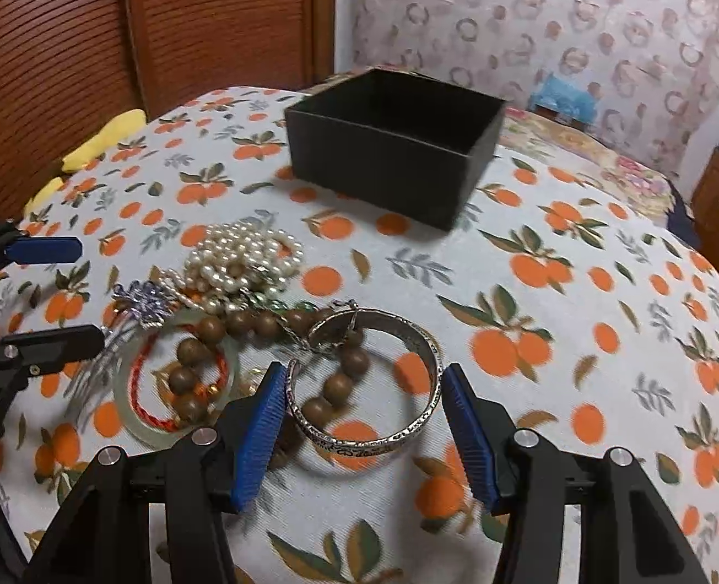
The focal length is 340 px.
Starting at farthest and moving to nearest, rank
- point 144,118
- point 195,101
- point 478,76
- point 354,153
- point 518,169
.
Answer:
point 478,76
point 144,118
point 195,101
point 518,169
point 354,153

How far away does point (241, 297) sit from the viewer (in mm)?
174

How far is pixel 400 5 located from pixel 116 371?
7.443ft

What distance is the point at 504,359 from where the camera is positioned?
0.155 m

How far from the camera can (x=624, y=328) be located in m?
0.162

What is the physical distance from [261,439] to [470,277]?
0.144 meters

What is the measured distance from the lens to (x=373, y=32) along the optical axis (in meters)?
1.720

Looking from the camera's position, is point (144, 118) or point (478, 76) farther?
point (478, 76)

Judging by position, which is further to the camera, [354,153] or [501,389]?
[354,153]

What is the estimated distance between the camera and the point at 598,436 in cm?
12.5

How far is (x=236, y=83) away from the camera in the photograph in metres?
0.906

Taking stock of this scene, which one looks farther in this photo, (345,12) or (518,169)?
(345,12)

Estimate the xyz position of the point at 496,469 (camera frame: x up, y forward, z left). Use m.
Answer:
(-0.041, 0.066, -0.031)

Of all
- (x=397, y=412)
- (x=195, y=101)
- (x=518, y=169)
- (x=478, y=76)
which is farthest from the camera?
(x=478, y=76)

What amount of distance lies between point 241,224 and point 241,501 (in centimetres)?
15.6

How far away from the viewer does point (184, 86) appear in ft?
2.458

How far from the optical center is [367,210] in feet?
0.725

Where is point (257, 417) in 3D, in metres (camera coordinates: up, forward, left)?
(-0.034, 0.086, 0.028)

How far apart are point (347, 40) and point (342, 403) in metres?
2.417

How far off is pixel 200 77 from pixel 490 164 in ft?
3.096

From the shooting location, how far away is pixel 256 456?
7.9 centimetres

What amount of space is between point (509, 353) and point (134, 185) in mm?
326

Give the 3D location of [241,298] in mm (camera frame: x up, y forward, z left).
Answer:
(-3, 174, 63)
